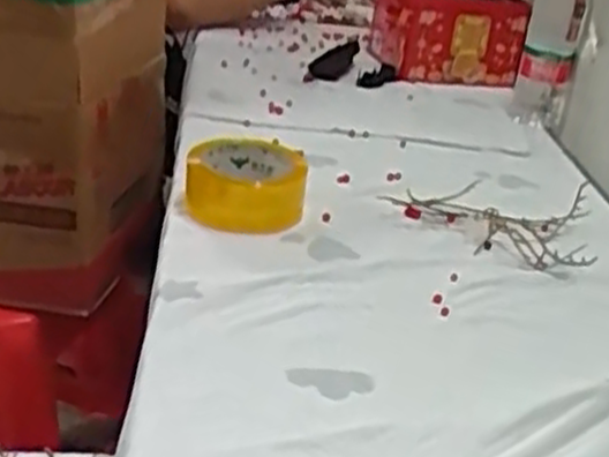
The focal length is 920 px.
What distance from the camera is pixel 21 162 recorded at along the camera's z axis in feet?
3.801

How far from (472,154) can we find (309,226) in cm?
32.4

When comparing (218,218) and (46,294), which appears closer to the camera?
(218,218)

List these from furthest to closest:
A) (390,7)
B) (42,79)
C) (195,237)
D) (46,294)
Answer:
(390,7) → (46,294) → (42,79) → (195,237)

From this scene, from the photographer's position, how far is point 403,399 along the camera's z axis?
0.599 m

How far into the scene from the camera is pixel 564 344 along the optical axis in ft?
2.220

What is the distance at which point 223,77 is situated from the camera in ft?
4.359

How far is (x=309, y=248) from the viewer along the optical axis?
2.674 ft

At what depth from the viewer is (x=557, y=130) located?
4.079 feet

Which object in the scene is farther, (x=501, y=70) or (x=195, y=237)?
(x=501, y=70)

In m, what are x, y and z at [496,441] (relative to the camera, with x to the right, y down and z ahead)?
(0.115, 0.127, 0.539)

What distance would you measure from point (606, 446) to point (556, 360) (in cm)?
10.6

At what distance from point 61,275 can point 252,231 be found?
477 millimetres

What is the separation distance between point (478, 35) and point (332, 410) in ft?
3.005

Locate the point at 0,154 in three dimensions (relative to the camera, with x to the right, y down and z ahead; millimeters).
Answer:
(-369, -89, 1157)

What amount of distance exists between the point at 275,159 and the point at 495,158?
0.344 meters

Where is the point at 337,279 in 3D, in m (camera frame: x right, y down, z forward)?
(0.027, 0.042, 0.757)

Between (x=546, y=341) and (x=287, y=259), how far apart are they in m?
0.227

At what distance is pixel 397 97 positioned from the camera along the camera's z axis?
4.246 feet

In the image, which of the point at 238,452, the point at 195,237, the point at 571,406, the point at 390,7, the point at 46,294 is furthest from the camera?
the point at 390,7

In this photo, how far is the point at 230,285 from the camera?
2.361ft

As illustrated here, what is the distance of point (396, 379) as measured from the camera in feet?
2.063

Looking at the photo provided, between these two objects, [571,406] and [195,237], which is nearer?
[571,406]
